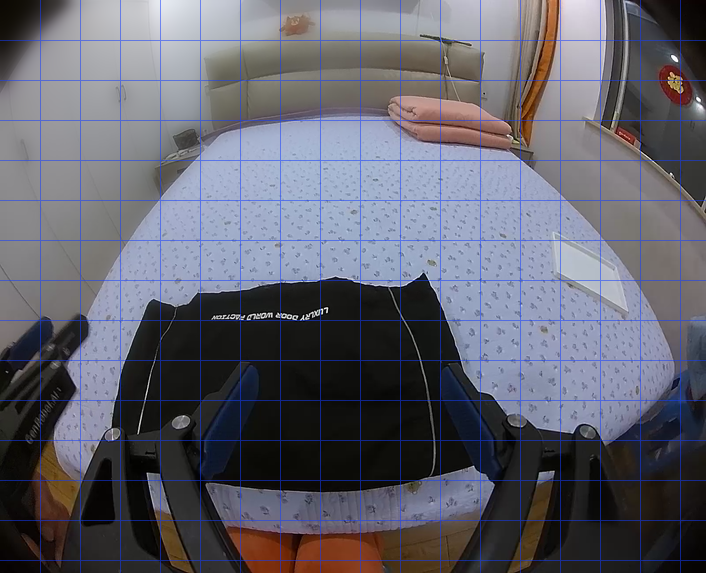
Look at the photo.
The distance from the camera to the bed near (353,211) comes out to 0.74 m.
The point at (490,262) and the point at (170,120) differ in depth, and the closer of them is the point at (490,262).
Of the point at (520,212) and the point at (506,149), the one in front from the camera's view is the point at (520,212).
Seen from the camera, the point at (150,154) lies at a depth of 1.41 m.
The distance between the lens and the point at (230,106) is 1.35 m.
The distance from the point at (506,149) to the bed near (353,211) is 1.21 m.
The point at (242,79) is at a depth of 1.26 m.
